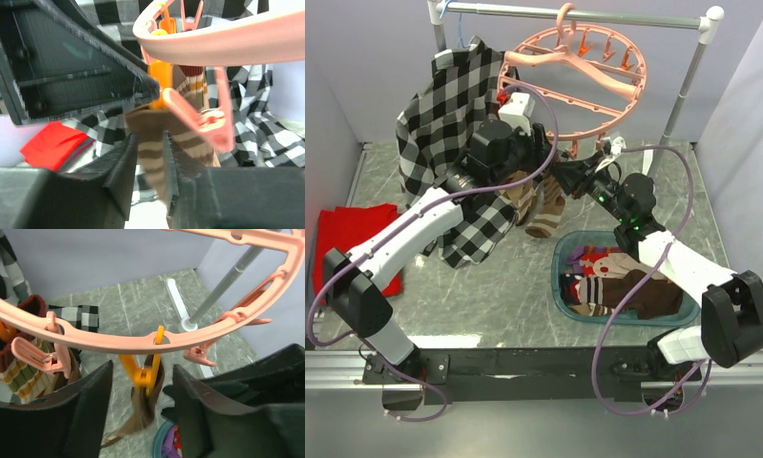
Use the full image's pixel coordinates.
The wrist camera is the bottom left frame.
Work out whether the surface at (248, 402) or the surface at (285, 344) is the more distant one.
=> The surface at (285, 344) sits farther back.
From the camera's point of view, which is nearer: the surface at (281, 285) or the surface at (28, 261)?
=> It's the surface at (281, 285).
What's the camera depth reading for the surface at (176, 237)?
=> I'd say 22.8 inches.
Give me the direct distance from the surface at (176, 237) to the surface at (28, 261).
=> approx 16.0 inches
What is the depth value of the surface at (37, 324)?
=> It's about 4.2 inches away.
